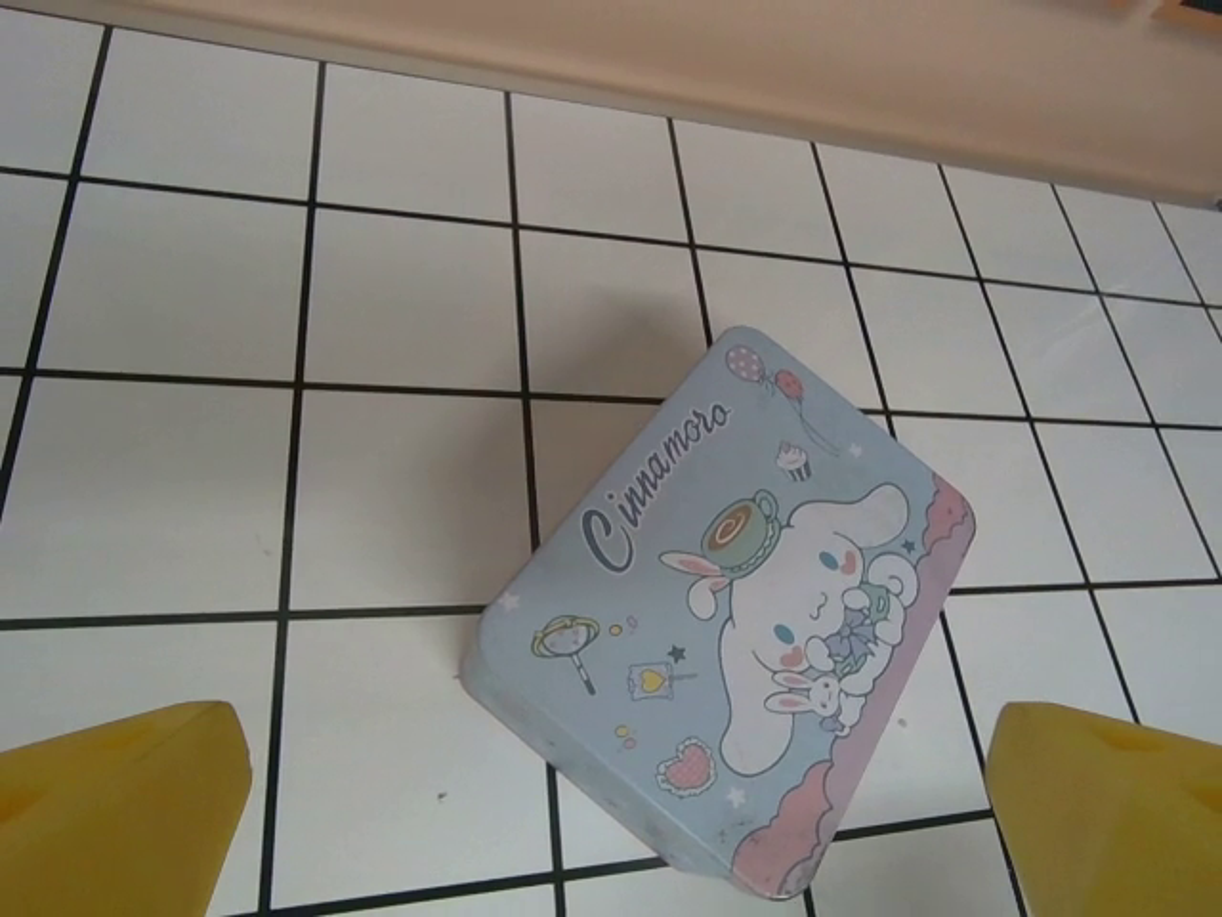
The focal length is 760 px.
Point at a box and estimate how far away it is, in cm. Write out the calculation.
Pixel: (726, 612)
Endpoints: (590, 492), (881, 733)
Span in the image = √((881 - 590)² + (733 - 492)²) = 378 px
True span ≈ 12.7 cm
Depth = focal length · true span / span in the image = 760 · 12.7 / 378 = 25.5 cm
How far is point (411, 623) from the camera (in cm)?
29.8
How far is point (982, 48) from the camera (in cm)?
48.2
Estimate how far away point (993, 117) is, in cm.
53.1
